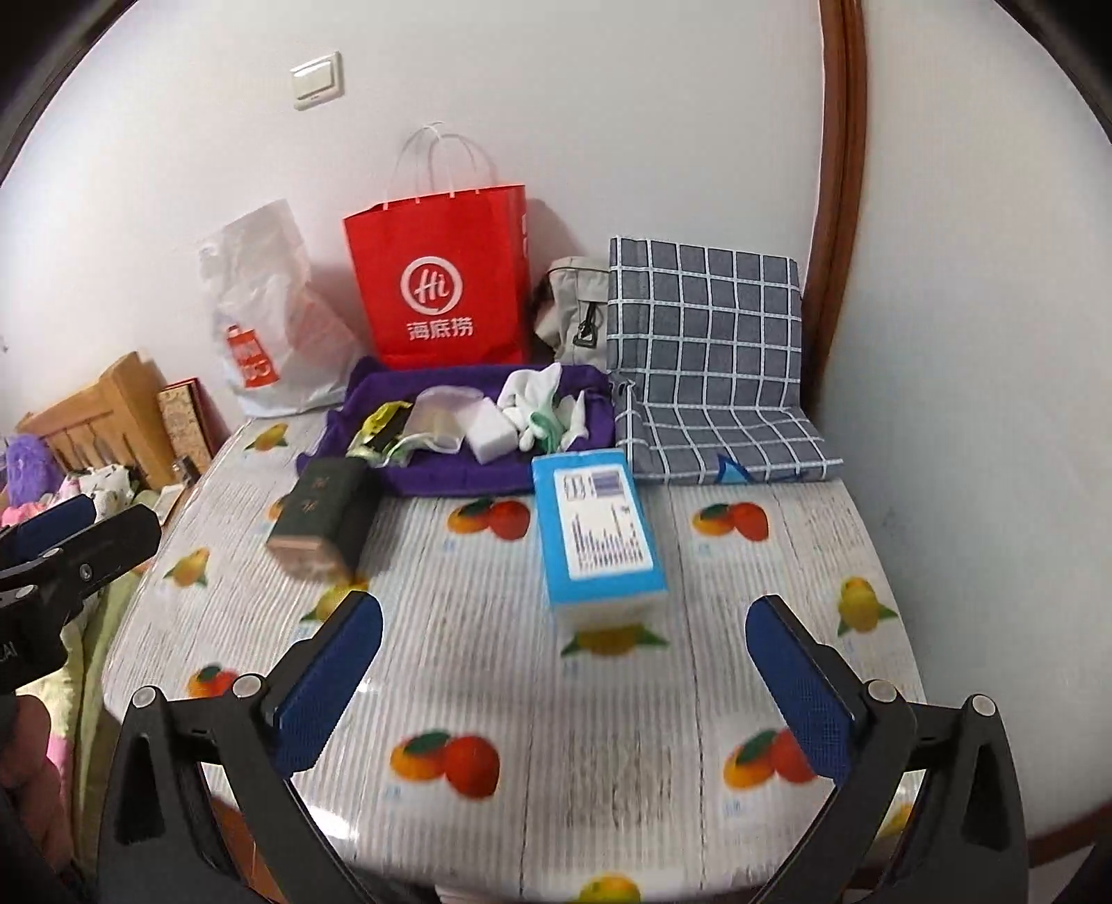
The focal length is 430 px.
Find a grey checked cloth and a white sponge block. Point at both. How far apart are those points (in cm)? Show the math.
Grey checked cloth: at (704, 327), depth ≈ 49.3 cm
White sponge block: at (488, 431), depth ≈ 47.8 cm
Offset across the image ≈ 29.3 cm
Depth offset = 49.3 - 47.8 = 1.5 cm
Total distance = √(offset across the image² + depth offset²) = √(29.3² + 1.5²) = 29.3 cm
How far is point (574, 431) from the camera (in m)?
0.46
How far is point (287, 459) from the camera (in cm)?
50.0
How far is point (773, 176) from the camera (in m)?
0.49
